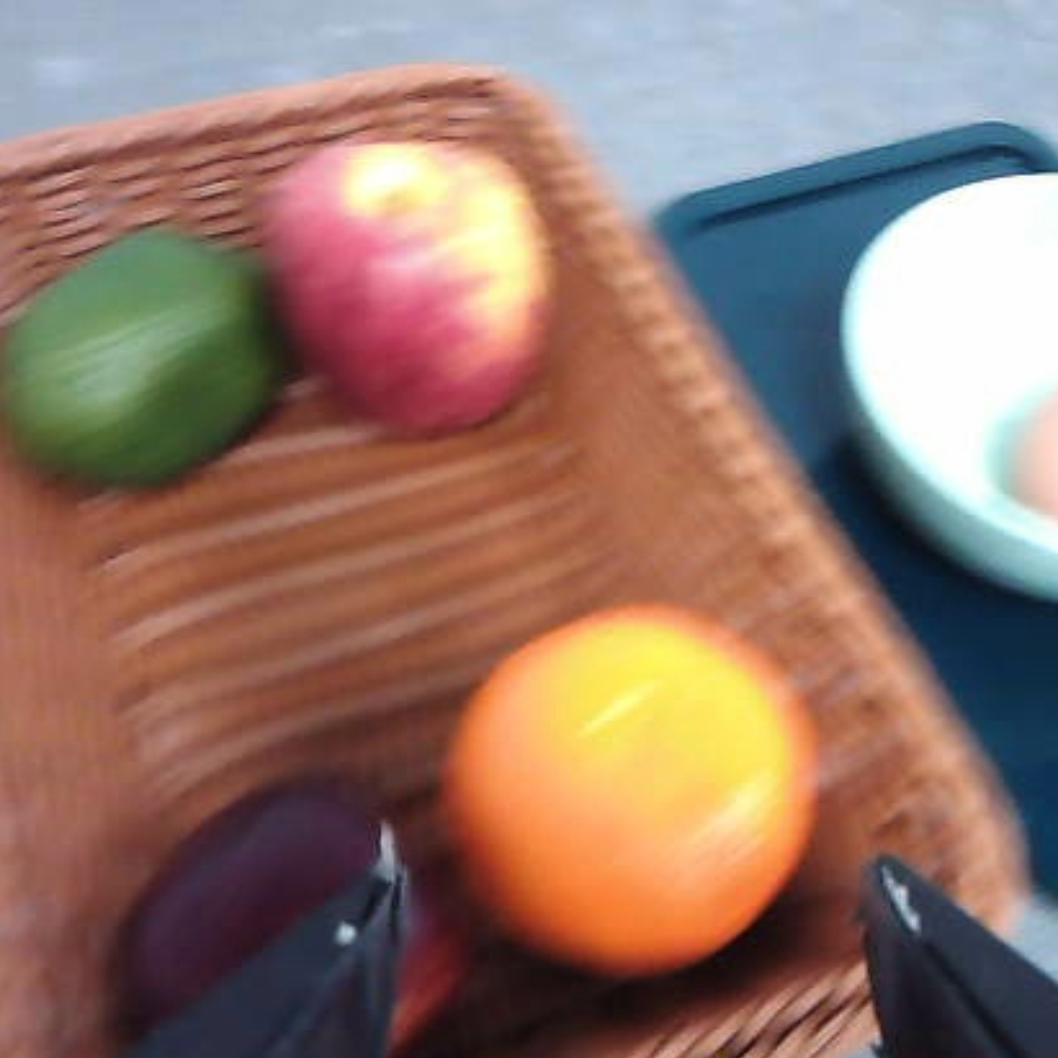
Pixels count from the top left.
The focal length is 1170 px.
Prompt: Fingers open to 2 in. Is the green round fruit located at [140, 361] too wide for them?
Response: Yes

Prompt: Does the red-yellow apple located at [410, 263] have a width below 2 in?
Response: No

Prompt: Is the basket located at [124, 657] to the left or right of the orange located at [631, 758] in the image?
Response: Left

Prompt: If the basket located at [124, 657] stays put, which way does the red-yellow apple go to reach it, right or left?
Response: Left

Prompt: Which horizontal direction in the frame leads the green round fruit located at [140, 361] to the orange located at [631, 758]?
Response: Right

